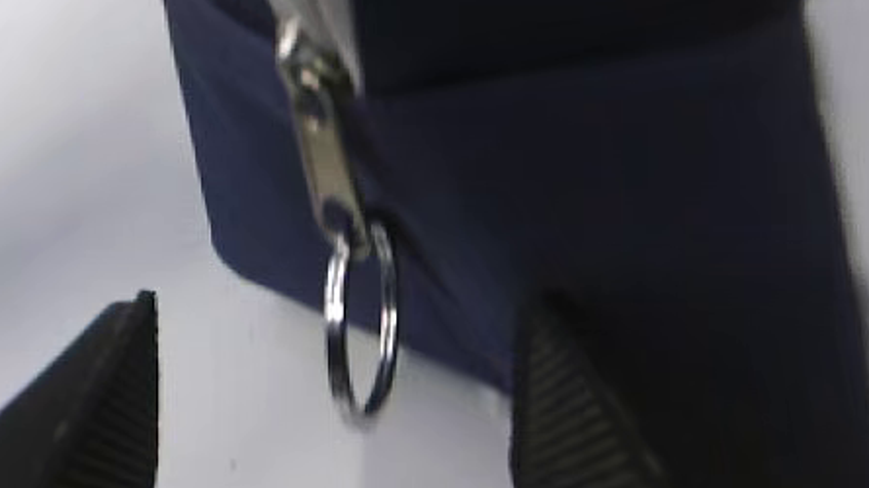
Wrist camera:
Teleop check — nudging the hand 3.2 cm forward, would it still be short of the slider seen at <327, 147>? Return a boolean.
false
On the wrist camera, does the arm need to shift up or down to be pointed dead at the slider seen at <327, 147>?
up
